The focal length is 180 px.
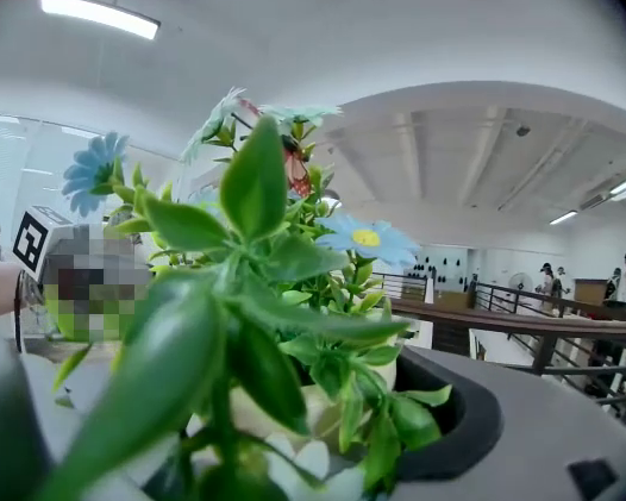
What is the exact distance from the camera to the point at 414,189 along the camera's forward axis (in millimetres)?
5040

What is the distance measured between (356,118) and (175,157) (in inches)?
91.34

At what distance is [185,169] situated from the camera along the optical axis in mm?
2038

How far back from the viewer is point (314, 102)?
1125mm

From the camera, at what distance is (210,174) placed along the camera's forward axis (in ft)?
6.70

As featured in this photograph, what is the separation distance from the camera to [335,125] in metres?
1.19

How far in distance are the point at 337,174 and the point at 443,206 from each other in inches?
140.57

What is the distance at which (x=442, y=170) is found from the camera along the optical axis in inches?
152.56

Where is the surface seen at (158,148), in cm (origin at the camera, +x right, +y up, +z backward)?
(-195.5, 137.4, -170.2)

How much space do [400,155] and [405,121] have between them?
1.08m

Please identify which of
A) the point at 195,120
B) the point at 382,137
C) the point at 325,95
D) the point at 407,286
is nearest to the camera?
the point at 325,95

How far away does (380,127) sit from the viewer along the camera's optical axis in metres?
2.94

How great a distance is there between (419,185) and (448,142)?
1909mm

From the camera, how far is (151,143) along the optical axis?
1.61 meters

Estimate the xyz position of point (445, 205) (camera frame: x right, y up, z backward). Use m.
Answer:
(4.245, 1.480, -5.076)

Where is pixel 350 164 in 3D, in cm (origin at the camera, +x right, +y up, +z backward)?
(95.3, 214.6, -430.2)

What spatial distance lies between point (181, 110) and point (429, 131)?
4.04m

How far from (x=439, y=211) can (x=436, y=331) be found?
3.75 m

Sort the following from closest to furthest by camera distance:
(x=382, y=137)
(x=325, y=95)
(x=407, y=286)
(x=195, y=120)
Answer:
1. (x=325, y=95)
2. (x=195, y=120)
3. (x=382, y=137)
4. (x=407, y=286)

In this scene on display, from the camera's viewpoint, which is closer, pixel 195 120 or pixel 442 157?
pixel 195 120

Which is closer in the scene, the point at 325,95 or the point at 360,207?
the point at 325,95

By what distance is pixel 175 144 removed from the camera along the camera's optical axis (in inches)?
73.91
